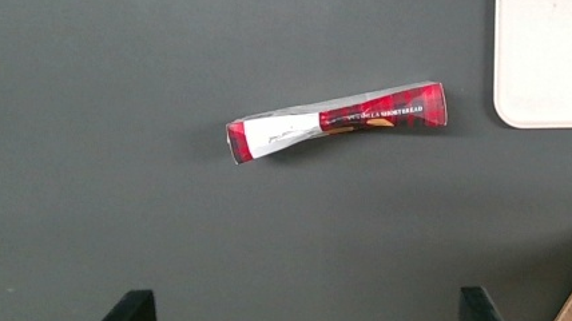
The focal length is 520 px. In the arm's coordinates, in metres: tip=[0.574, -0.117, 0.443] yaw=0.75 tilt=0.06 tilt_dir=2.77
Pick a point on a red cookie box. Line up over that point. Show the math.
Red cookie box: pixel (338, 121)
Spot straight below the gripper: (339, 129)
Gap right in the picture ≈ 0.002 m
Gap up in the picture ≈ 0.021 m
Picture right, in the arm's axes = (cos(yaw), sin(yaw)) = (cos(0.75), sin(0.75)) = (0.732, 0.682)
Picture up, in the arm's axes = (-sin(yaw), cos(yaw)) = (-0.682, 0.732)
Move = gap right × picture right + gap up × picture up = 0.002 × (0.732, 0.682) + 0.021 × (-0.682, 0.732) = (-0.013, 0.017) m
New position = tip + move = (0.574, -0.117) + (-0.013, 0.017) = (0.561, -0.100) m
Length of the move = √((-0.013)² + 0.017²) = 0.021 m
Lined up before moving (within 0.02 m)? 0.021 ≥ 0.02, so no
